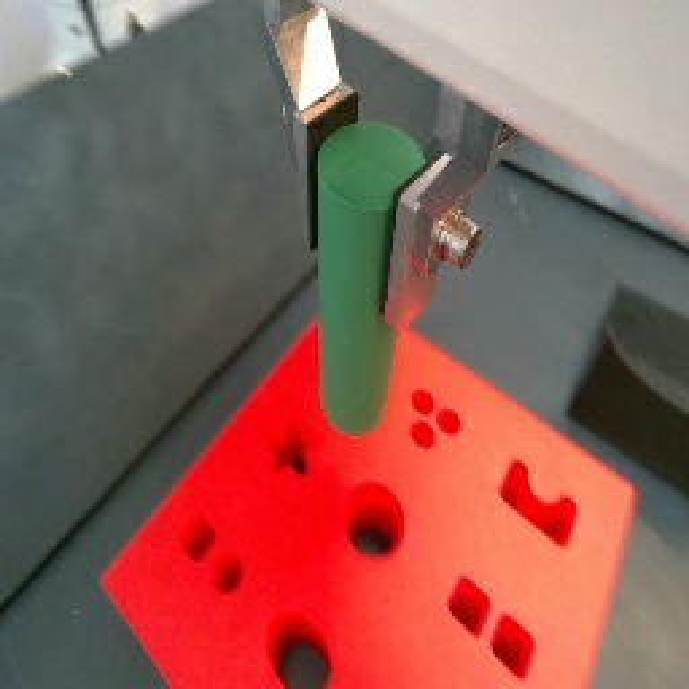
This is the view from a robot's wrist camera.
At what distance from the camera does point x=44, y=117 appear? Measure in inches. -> 11.7 in.
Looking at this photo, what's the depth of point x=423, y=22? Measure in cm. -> 7.3 cm.
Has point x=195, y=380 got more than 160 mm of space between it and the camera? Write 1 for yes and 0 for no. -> 1
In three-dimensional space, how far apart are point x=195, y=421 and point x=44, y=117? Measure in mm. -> 199 mm.
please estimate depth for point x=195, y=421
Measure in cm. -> 34.8 cm.
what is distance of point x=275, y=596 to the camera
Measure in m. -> 0.232 m.
